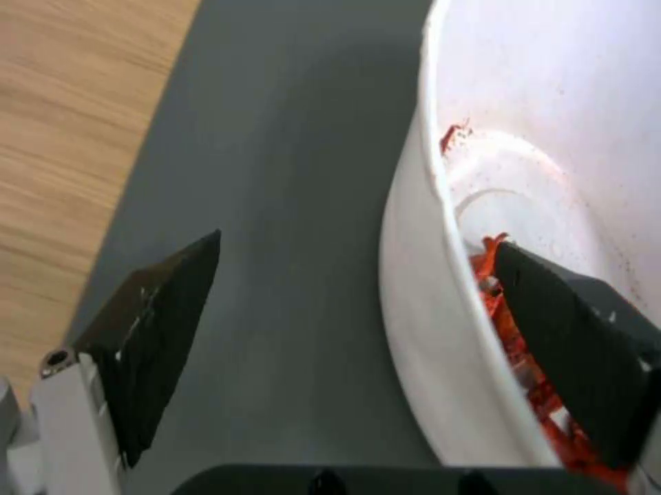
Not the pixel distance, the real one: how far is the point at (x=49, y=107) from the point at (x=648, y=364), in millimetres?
Around 271 mm, point to point.
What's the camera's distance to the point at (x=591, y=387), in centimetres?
It's roughly 8.2 cm from the lens.
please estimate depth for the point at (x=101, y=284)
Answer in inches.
The point at (x=101, y=284) sits about 6.8 in away.
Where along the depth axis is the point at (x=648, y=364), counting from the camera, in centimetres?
Its depth is about 6.9 cm.
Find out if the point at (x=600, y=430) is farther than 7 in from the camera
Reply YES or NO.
NO.
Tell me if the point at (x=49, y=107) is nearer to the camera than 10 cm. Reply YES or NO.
NO.
